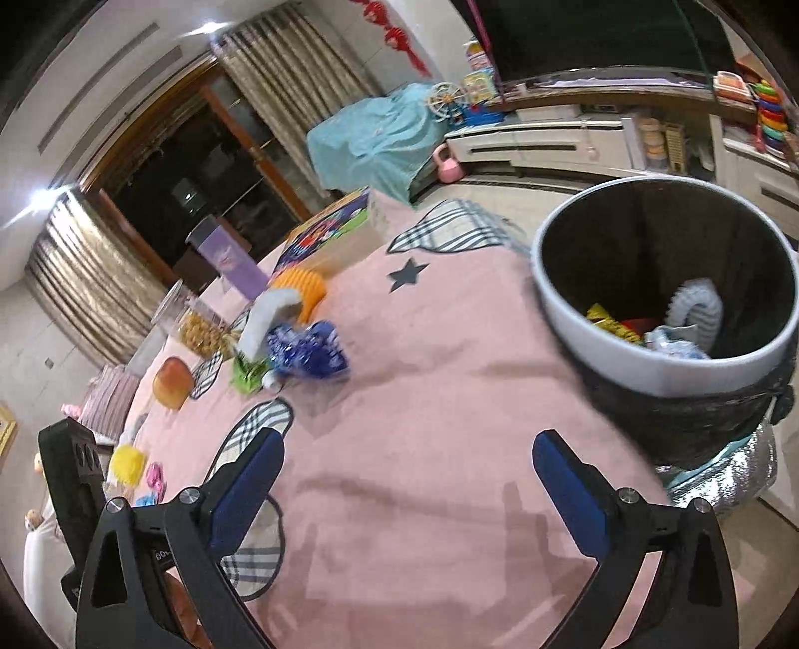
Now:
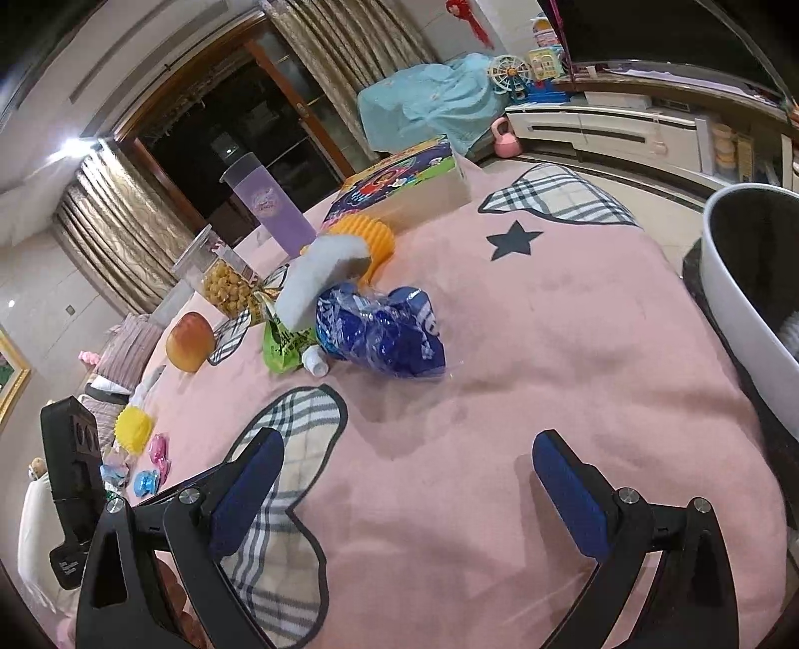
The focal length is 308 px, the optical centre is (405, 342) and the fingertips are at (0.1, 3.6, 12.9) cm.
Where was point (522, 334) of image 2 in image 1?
[402, 343]
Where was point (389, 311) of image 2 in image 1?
[309, 338]
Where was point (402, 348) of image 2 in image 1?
[315, 361]
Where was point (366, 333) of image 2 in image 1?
[295, 354]
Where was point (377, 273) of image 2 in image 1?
[314, 311]
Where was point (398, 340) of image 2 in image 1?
[311, 356]
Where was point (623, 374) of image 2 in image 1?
[465, 360]
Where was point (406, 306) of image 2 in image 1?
[321, 333]
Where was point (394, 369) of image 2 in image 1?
[311, 375]
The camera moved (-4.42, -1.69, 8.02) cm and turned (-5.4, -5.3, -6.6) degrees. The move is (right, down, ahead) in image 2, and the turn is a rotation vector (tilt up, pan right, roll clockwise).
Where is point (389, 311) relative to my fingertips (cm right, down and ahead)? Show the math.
Same point in image 1: (309, 338)
Lens distortion: too large to triangulate
Depth ≈ 15.7 cm
Right of the camera = (x - centre x) * depth / focal length = (389 - 405) * 15.7 / 308 = -0.8 cm
Down from the camera = (y - centre y) * depth / focal length = (311 - 342) * 15.7 / 308 = -1.6 cm
From the fingertips = (right, down, depth) - fingertips = (-0.8, -1.6, 15.7) - (0.1, 3.6, 12.9) = (-0.9, -5.2, 2.8) cm
If I closed now, would that point be between the fingertips? no
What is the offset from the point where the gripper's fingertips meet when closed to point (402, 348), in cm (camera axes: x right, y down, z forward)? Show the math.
Same point in image 1: (315, 361)
Lens distortion: small
With the camera's turn undone = (315, 361) rotated by (5.4, 5.3, 6.6) degrees = (345, 323)
Parallax in x = 345 - 402 = -57 px
Pixels from centre = 345 - 405 = -60 px
Depth = (focal length * move right - pixels from centre * move ahead) / parallax = (308 * (-4.42) - (-60) * 8.02) / (-57) = (-1361.36 - (-481.2)) / (-57) = -880.16 / (-57) = 15.4 cm
Right of the camera = (x - centre x) * depth / focal length = (402 - 405) * 15.4 / 308 = -0.2 cm
Down from the camera = (y - centre y) * depth / focal length = (348 - 342) * 15.4 / 308 = 0.3 cm
From the fingertips = (right, down, depth) - fingertips = (-0.2, 0.3, 15.4) - (0.1, 3.6, 12.9) = (-0.3, -3.3, 2.5) cm
If I closed now, would that point be between the fingertips? no
